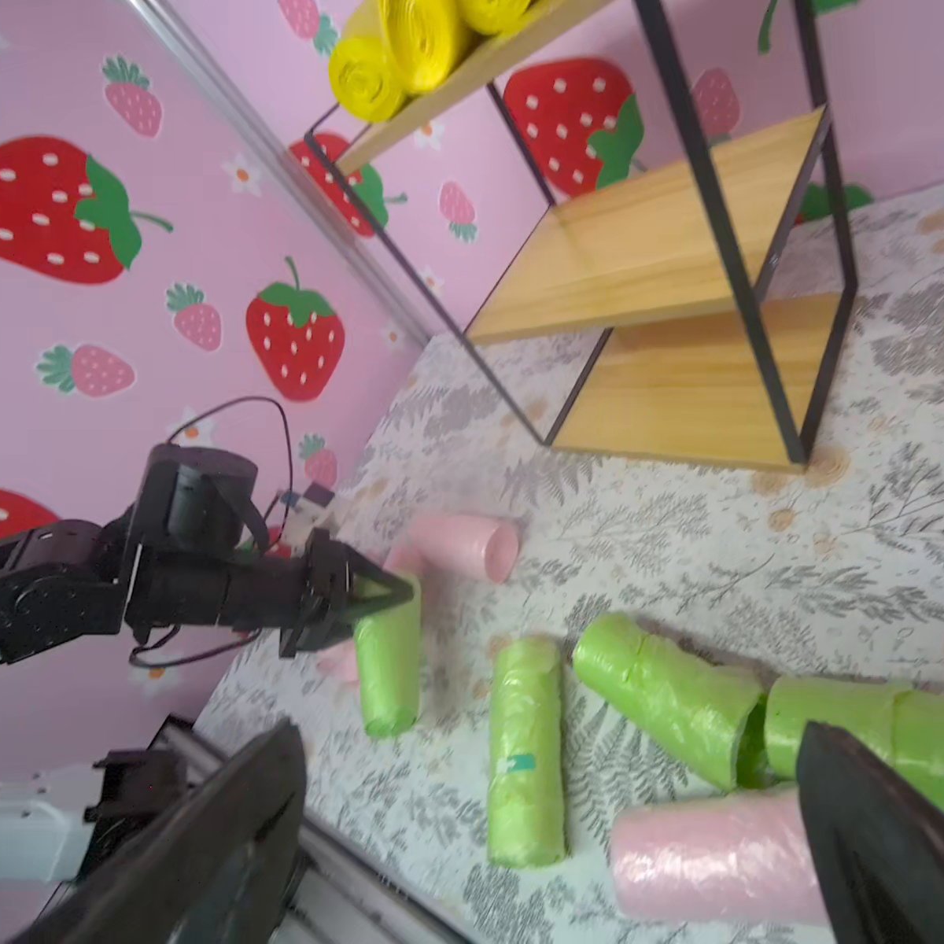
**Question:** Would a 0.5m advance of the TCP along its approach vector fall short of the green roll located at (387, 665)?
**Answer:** no

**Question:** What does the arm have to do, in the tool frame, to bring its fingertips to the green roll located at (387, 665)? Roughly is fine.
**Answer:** 0.14m left, 0.25m down, 0.26m forward

